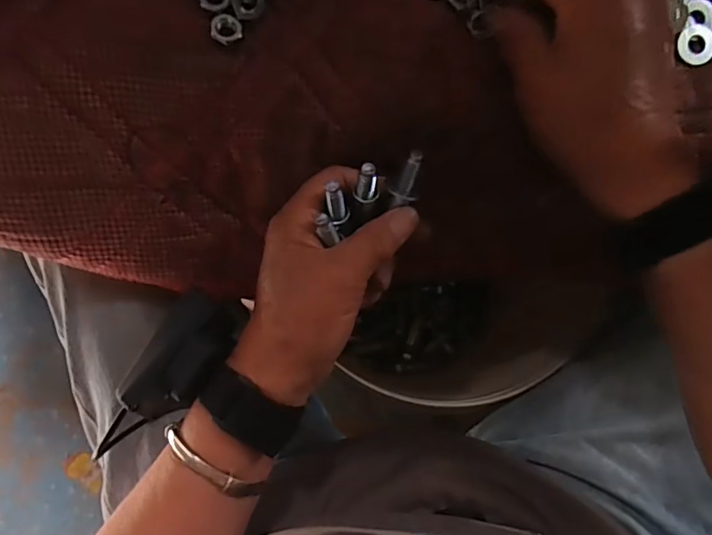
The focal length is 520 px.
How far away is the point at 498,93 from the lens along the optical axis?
29.2 centimetres

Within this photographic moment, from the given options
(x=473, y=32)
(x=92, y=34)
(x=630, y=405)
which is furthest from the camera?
(x=630, y=405)

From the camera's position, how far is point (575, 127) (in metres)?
0.25

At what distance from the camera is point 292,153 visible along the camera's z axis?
29.3 centimetres

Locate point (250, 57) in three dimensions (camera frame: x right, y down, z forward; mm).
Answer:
(-57, -110, 277)

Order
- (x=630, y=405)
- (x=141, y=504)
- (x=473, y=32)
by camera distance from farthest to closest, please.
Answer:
(x=630, y=405) > (x=473, y=32) > (x=141, y=504)

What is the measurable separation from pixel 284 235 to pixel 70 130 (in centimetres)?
12.3

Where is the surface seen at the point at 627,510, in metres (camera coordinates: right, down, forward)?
(0.180, 0.163, 0.355)

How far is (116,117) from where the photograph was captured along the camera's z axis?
267 millimetres

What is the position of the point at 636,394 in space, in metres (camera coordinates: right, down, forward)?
(0.196, 0.090, 0.380)

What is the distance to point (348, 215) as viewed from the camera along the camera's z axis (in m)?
0.27

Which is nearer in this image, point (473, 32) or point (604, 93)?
point (604, 93)

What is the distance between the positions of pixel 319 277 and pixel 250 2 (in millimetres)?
150

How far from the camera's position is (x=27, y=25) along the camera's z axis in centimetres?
25.2

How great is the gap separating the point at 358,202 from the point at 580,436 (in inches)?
9.47

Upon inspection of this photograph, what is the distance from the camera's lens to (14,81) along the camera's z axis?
0.25m

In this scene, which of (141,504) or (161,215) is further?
(161,215)

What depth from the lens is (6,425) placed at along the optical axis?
2.260 feet

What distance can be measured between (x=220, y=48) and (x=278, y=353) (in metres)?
0.16

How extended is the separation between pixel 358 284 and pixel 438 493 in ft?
0.43

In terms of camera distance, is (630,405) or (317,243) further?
(630,405)

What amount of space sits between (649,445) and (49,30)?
1.432ft

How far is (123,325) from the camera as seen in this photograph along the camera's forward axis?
12.62 inches
